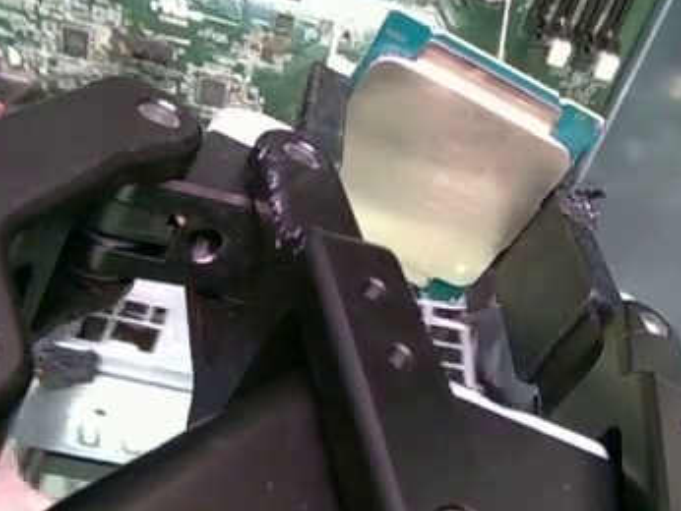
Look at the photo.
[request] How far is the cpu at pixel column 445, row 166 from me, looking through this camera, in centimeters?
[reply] 14.0
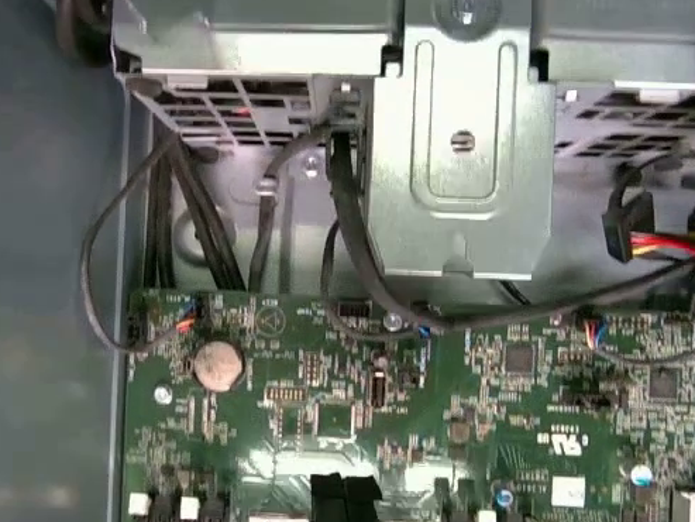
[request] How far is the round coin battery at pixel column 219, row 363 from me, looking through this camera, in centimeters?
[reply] 22.3
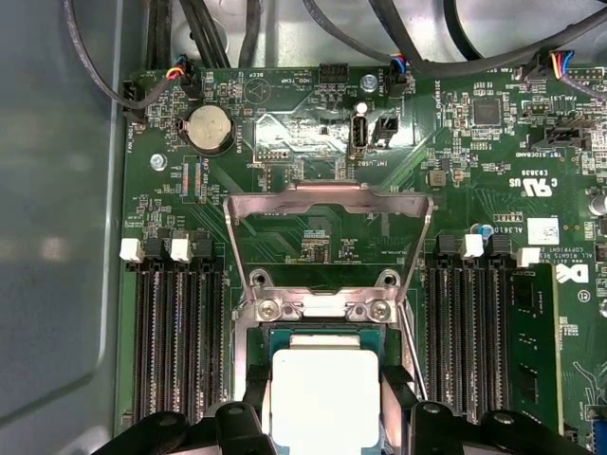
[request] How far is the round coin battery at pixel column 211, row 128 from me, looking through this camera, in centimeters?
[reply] 16.3
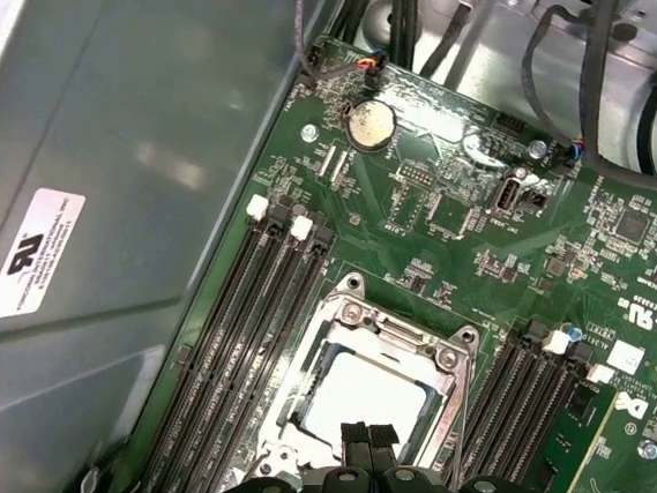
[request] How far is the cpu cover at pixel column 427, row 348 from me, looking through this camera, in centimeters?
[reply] 19.8
